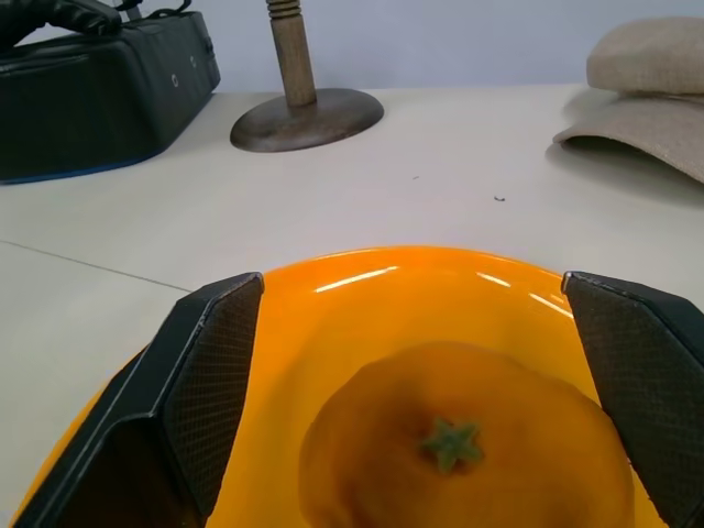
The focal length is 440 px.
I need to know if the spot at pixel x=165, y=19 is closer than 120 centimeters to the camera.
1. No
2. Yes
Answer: 2. Yes
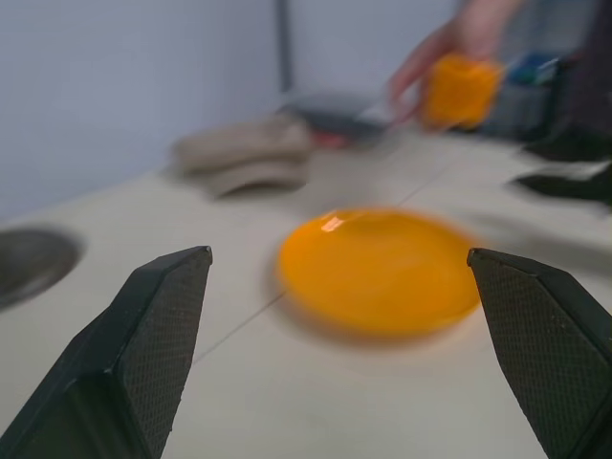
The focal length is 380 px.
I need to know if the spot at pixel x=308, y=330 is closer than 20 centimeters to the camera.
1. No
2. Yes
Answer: 1. No
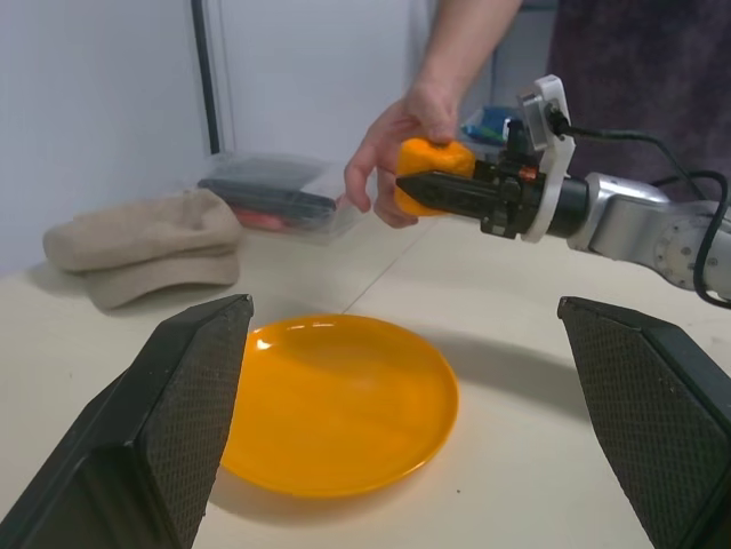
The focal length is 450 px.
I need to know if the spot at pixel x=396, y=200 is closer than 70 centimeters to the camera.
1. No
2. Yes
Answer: 2. Yes
